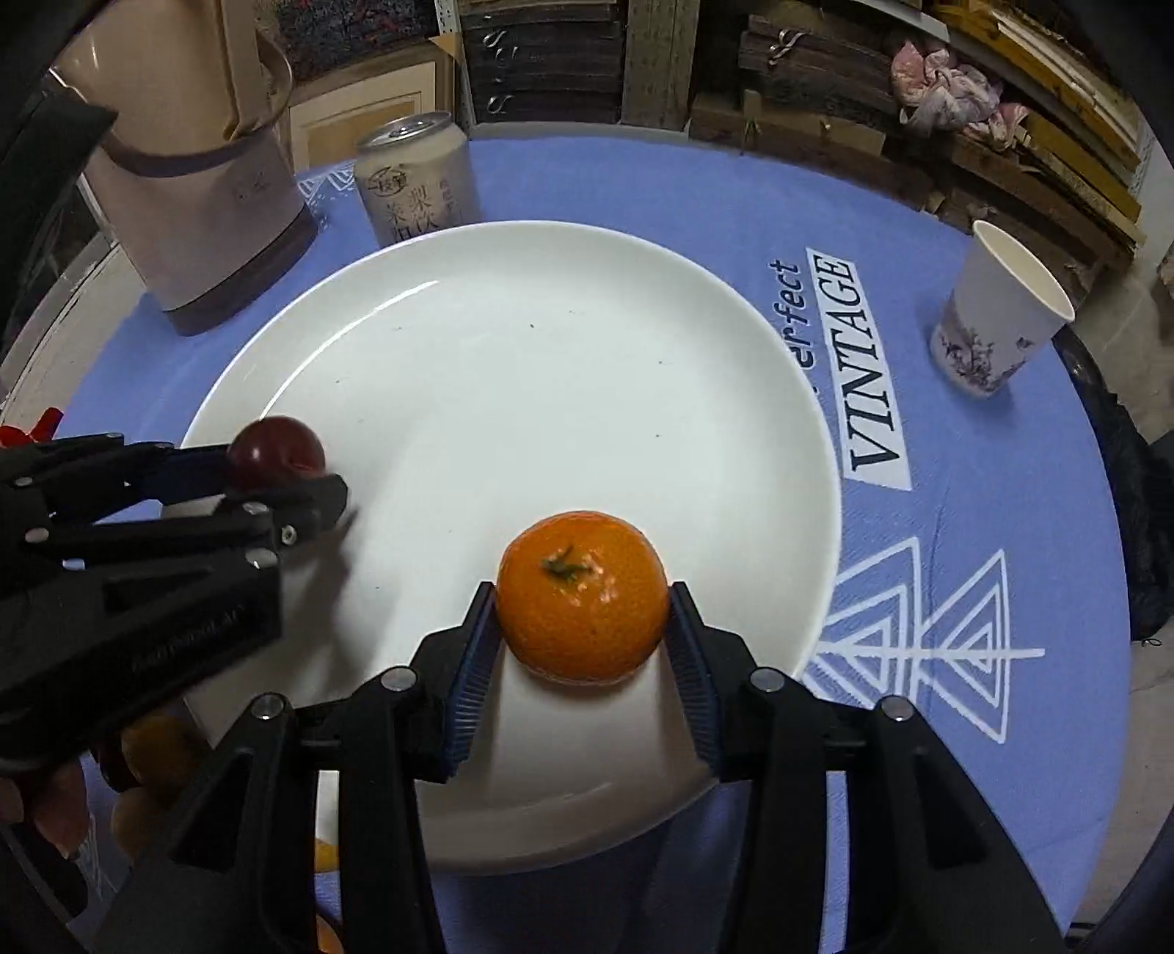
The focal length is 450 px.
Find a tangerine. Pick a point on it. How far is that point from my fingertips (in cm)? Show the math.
Where the fingertips would meet: at (583, 607), depth ≈ 12.9 cm
Tangerine: at (580, 581), depth ≈ 9.7 cm
Ahead = object depth - fingertip depth = 9.7 - 12.9 = -3.2 cm
Right of the fingertips ≈ -0.1 cm
Down from the fingertips ≈ -1.5 cm
Straight-line distance = sqrt(ahead^2 + right^2 + down^2) = sqrt((-3.2)^2 + (-0.1)^2 + (-1.5)^2) = 3.5 cm
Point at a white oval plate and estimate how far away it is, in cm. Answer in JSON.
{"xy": [503, 376], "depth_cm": 18.2}
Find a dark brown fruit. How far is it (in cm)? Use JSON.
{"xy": [275, 452], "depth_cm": 12.6}
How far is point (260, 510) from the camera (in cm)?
9.1
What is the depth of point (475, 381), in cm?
18.2
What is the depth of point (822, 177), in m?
0.29
